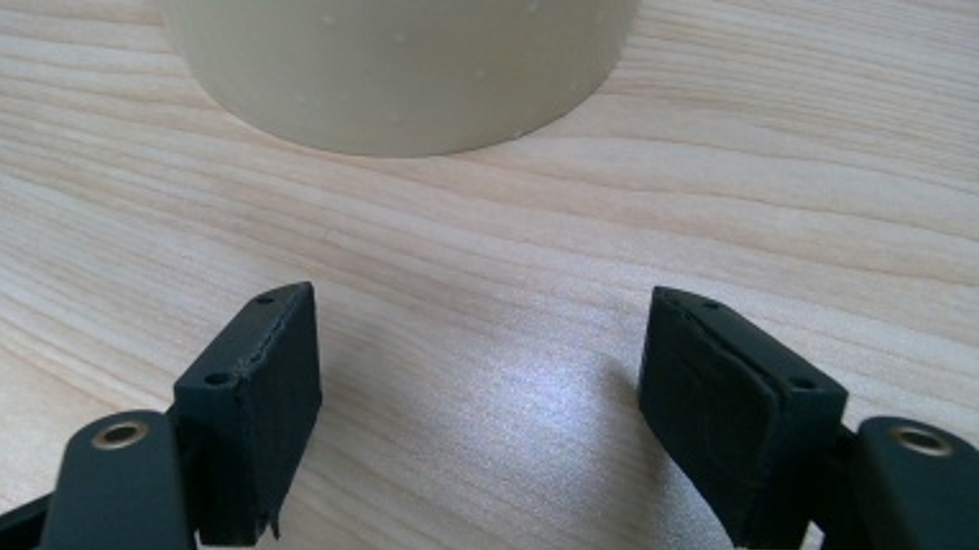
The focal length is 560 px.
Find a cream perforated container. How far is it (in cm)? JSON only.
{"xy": [379, 78], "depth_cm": 11.6}
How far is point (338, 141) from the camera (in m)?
0.133
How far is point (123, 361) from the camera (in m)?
0.109
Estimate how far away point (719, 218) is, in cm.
12.7
